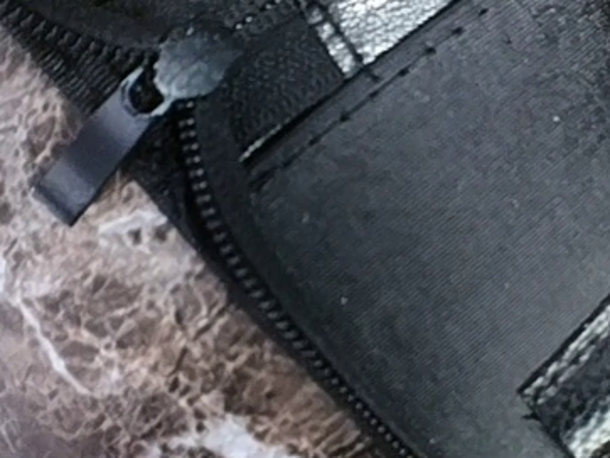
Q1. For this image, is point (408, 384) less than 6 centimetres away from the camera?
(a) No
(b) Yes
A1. a

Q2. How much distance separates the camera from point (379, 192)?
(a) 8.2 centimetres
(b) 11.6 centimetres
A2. a

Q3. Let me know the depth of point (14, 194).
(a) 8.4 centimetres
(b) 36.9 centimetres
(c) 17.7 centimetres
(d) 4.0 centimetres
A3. a

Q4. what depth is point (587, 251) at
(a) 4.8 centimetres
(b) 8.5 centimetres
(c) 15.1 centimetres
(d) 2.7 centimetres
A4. b

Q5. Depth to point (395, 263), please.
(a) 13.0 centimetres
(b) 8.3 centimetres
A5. b

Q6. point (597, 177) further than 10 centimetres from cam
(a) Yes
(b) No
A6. b

